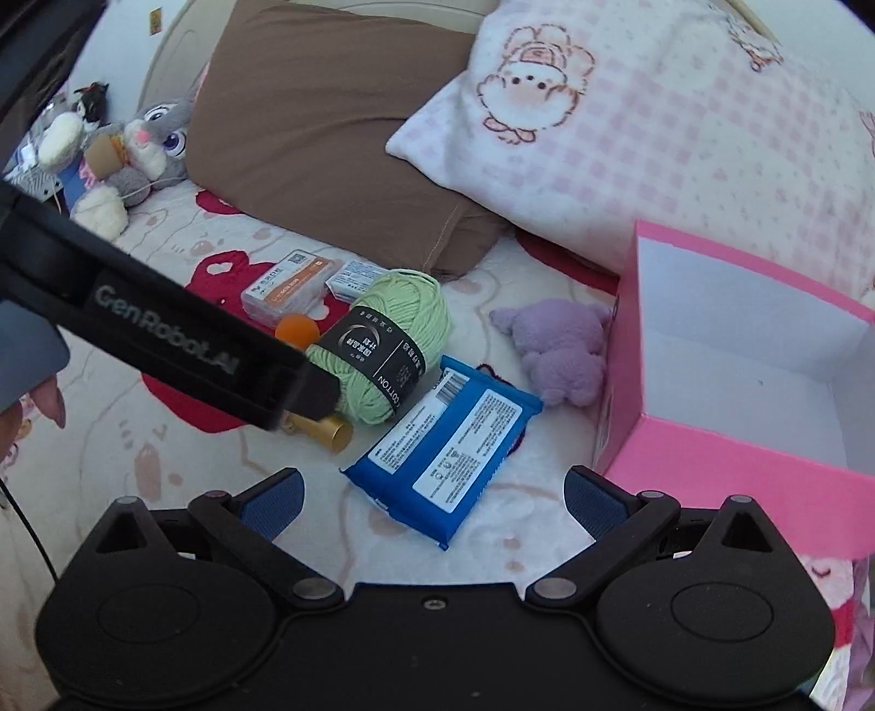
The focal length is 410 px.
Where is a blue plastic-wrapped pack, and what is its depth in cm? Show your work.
Pixel: (446, 465)
Endpoints: (405, 417), (492, 477)
Size in pixels = √((492 - 405)² + (477 - 417)²) = 106 px
Actual size ≈ 6.9 cm
Depth = focal length × actual size / size in pixels = 410 × 6.9 / 106 = 26.7 cm
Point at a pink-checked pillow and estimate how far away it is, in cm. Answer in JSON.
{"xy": [657, 121], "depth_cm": 28.7}
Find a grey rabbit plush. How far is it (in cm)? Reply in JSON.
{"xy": [148, 143], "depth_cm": 52.6}
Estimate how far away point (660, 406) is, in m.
0.288
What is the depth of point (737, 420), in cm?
27.0
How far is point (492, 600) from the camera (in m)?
0.055
